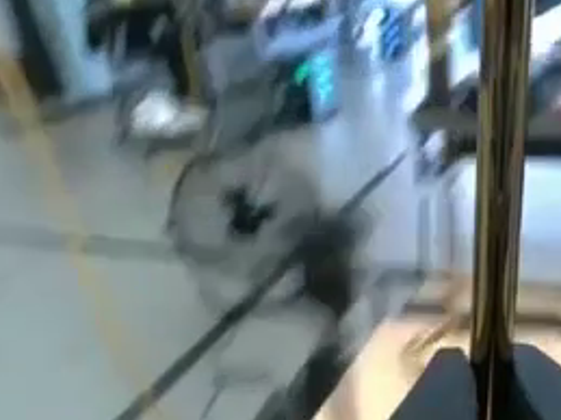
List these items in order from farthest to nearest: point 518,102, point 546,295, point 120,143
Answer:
1. point 120,143
2. point 546,295
3. point 518,102

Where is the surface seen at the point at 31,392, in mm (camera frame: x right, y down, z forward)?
(-776, 587, 2382)

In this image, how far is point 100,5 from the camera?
438.5 cm

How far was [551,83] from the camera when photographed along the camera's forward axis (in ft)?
3.502

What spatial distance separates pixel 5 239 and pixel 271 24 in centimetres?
211.0

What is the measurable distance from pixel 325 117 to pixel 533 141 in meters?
3.910

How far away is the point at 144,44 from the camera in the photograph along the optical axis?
439.0cm

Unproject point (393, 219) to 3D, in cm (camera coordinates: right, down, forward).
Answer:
(51.2, 4.4, 312.5)

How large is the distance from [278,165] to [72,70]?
307.6 centimetres

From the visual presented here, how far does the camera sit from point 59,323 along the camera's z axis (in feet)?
9.181

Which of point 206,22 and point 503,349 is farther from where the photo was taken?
point 206,22

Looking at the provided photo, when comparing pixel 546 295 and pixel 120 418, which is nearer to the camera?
pixel 546 295

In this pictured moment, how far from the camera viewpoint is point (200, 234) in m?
2.673

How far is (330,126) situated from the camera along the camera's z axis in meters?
4.657

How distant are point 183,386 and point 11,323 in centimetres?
92.6

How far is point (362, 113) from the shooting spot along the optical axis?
4.793 m

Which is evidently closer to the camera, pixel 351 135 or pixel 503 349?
pixel 503 349

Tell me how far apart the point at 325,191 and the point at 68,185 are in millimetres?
1607

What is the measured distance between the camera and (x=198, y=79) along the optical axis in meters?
4.406

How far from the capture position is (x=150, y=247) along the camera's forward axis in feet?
10.926

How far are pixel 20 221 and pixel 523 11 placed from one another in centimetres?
403.2

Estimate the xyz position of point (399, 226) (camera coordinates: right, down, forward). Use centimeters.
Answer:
(53.1, 7.1, 306.0)

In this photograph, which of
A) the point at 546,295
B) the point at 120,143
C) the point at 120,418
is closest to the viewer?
the point at 546,295
